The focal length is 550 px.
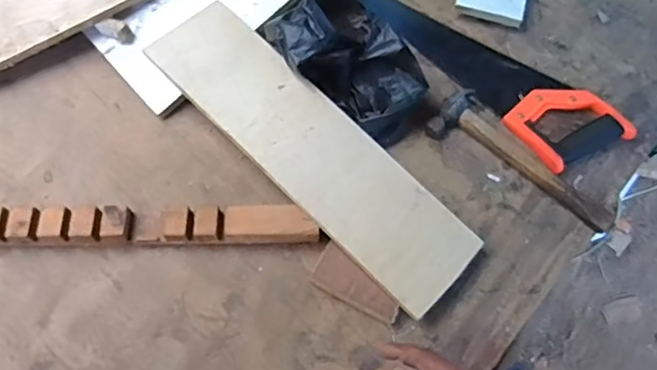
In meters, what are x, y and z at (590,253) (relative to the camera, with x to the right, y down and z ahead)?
(0.712, 0.186, 1.488)

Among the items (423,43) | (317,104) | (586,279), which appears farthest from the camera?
(586,279)

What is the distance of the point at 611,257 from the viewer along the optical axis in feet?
4.874

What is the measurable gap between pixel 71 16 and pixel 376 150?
0.433 m

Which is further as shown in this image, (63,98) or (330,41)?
(63,98)

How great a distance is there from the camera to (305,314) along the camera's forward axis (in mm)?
637

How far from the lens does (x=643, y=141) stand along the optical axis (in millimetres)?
713

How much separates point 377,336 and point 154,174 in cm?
33.9

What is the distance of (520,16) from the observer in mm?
759

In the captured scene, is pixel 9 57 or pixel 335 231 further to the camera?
pixel 9 57

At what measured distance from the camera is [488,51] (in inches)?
30.37

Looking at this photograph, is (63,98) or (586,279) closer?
(63,98)

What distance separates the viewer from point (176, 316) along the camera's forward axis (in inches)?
25.09

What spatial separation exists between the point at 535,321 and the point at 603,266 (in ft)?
0.810

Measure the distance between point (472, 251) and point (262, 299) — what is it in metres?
0.249

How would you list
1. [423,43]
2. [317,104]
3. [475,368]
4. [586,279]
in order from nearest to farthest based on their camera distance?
[475,368] < [317,104] < [423,43] < [586,279]

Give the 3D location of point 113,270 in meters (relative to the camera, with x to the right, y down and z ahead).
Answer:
(-0.250, 0.100, 0.656)

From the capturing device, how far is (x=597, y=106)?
2.353 ft

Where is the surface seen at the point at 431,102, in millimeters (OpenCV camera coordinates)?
(138, -110, 734)

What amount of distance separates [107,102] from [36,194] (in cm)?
14.6

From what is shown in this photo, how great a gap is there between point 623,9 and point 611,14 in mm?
20

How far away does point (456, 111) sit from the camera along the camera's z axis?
2.338ft

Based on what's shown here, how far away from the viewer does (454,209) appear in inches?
27.17
